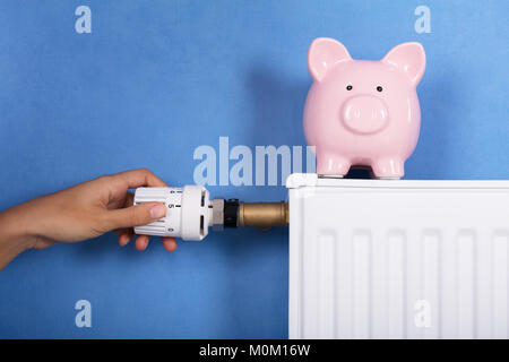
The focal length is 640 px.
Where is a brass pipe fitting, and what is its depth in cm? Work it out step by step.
Position in the image: (264, 215)
Opposite edges: (239, 215), (287, 214)
Apparent size = √((287 - 239)² + (215 - 214)²) = 48 px
Actual size ≈ 4.8 cm
Depth = focal length × actual size / apparent size = 640 × 4.8 / 48 = 64.0 cm
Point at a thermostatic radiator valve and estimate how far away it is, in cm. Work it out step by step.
Position in the image: (205, 213)
Opposite edges: (135, 204), (287, 216)
Apparent size = √((287 - 135)² + (216 - 204)²) = 152 px
Actual size ≈ 14.8 cm
Depth = focal length × actual size / apparent size = 640 × 14.8 / 152 = 62.3 cm
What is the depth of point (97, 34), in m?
0.759
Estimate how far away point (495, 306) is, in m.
0.597
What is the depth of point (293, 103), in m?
0.750
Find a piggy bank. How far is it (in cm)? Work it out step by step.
Position in the image: (363, 109)
Opposite edges: (359, 165), (367, 60)
Apparent size = √((367 - 359)² + (165 - 60)²) = 105 px
Actual size ≈ 9.9 cm
Depth = focal length × actual size / apparent size = 640 × 9.9 / 105 = 60.3 cm
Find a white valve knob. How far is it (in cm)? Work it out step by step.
Position in the image: (178, 212)
Opposite edges: (135, 204), (212, 217)
Apparent size = √((212 - 135)² + (217 - 204)²) = 78 px
Actual size ≈ 7.5 cm
Depth = focal length × actual size / apparent size = 640 × 7.5 / 78 = 61.5 cm
